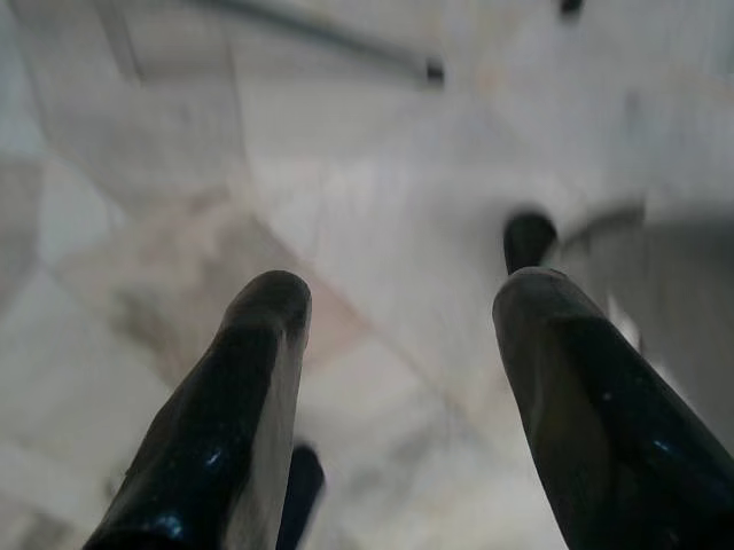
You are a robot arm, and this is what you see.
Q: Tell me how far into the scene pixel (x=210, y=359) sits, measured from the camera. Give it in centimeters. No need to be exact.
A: 7 centimeters
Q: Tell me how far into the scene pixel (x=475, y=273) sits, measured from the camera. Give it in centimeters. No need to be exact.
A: 63 centimeters
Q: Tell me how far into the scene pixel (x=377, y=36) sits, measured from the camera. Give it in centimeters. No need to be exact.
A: 59 centimeters
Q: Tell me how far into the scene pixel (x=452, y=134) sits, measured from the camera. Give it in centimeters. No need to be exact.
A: 61 centimeters
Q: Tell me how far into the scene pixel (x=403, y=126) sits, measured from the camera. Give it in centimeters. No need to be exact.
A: 61 centimeters
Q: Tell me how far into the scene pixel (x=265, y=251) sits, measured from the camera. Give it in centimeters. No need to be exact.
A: 66 centimeters
